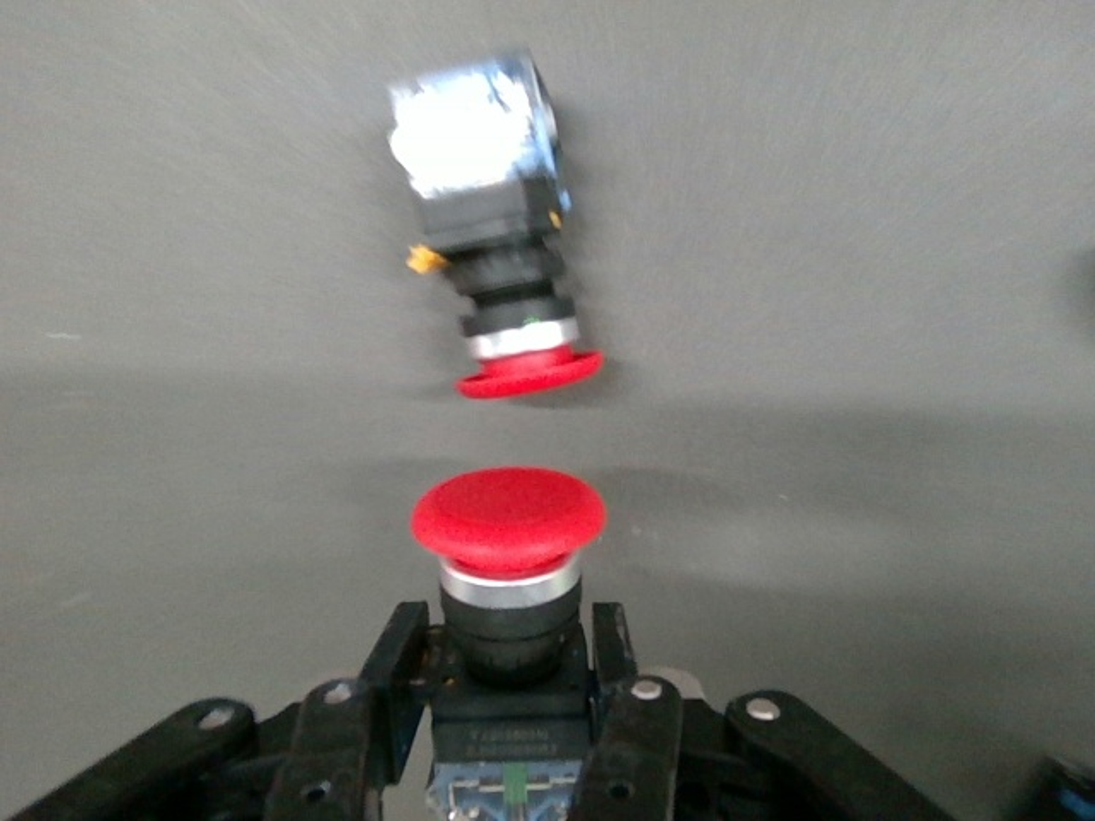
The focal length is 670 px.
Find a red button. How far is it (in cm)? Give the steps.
Pixel: (515, 522)
Endpoints: (411, 522), (604, 522)
Size in the image = 604 - 411 = 193 px
True size ~ 3.9 cm
Depth = focal length * true size / size in the image = 670 * 3.9 / 193 = 13.5 cm
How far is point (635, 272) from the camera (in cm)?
18.4
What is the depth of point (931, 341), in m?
0.186
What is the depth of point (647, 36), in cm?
16.9
